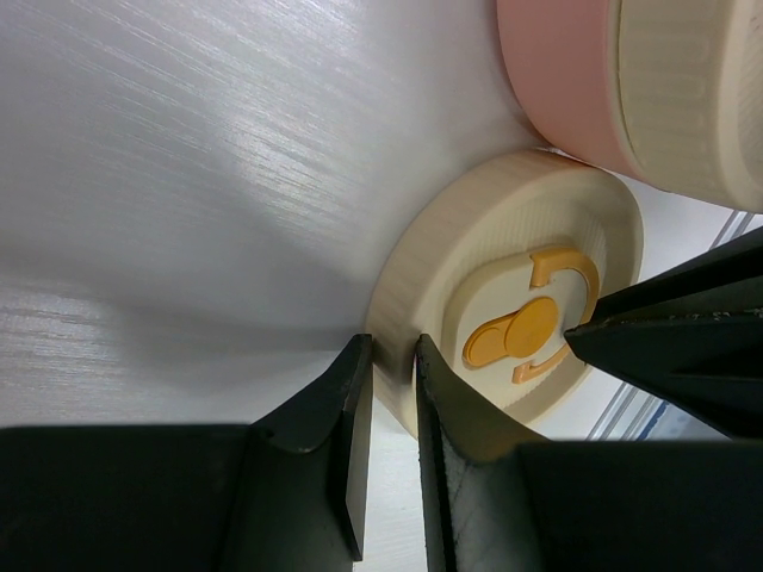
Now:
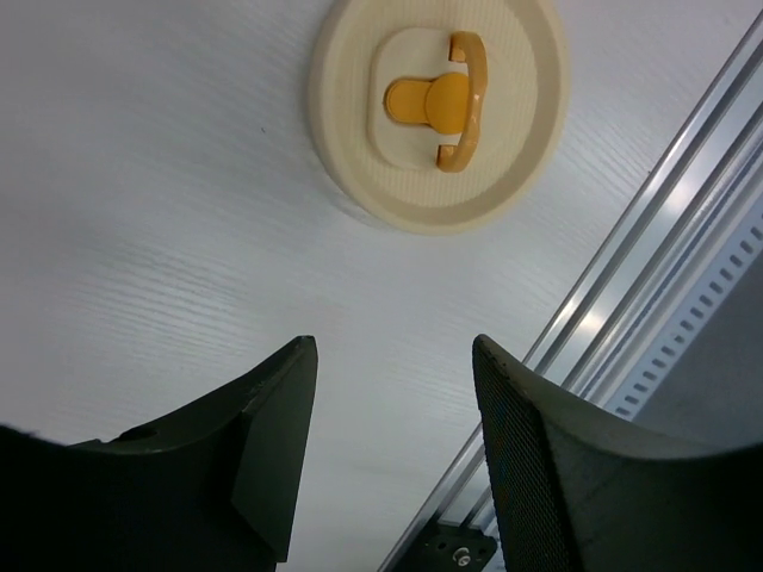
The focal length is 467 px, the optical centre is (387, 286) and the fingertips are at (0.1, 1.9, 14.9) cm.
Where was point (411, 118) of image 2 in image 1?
[490, 357]
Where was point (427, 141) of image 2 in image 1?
[505, 368]
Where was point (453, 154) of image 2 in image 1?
[530, 367]
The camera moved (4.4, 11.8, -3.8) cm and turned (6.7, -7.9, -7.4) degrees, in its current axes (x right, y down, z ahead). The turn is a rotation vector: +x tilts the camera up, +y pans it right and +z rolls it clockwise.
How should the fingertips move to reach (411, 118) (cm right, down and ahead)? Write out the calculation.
Match in image 1: (490, 357)
Lens distortion: small
Corrected for the turn = (490, 357) rotated by (-6.7, 7.9, 7.4) degrees = (549, 436)
Shift in y = 436 − 118 = 318 px
Pixels from centre = 436 − 286 = 150 px
Depth = (focal length × move down − pixels from centre × move ahead) ÷ shift = (467 × 11.8 − 150 × (-3.8)) ÷ 318 = (5510.6 − (-570)) ÷ 318 = 6080.6 ÷ 318 = 19.1 cm
Right of the camera = (x − centre x) × depth ÷ focal length = (411 − 387) × 19.1 ÷ 467 = 1.0 cm
Down from the camera = (y − centre y) × depth ÷ focal length = (118 − 286) × 19.1 ÷ 467 = -6.9 cm
From the fingertips = (right, down, depth) − fingertips = (1.0, -6.9, 19.1) − (0.1, 1.9, 14.9) = (0.9, -8.8, 4.2) cm
Would closing now pinch that exact spot? no
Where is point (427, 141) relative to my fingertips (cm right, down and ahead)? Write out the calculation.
Match in image 1: (505, 368)
Lens distortion: small
Corrected for the turn = (505, 368) rotated by (-6.7, 7.9, 7.4) degrees = (565, 451)
Shift in y = 451 − 141 = 310 px
Pixels from centre = 451 − 286 = 165 px
Depth = (focal length × move down − pixels from centre × move ahead) ÷ shift = (467 × 11.8 − 165 × (-3.8)) ÷ 310 = (5510.6 − (-627)) ÷ 310 = 6137.6 ÷ 310 = 19.8 cm
Right of the camera = (x − centre x) × depth ÷ focal length = (427 − 387) × 19.8 ÷ 467 = 1.7 cm
Down from the camera = (y − centre y) × depth ÷ focal length = (141 − 286) × 19.8 ÷ 467 = -6.1 cm
From the fingertips = (right, down, depth) − fingertips = (1.7, -6.1, 19.8) − (0.1, 1.9, 14.9) = (1.6, -8.0, 4.9) cm
Would closing now pinch that exact spot? no
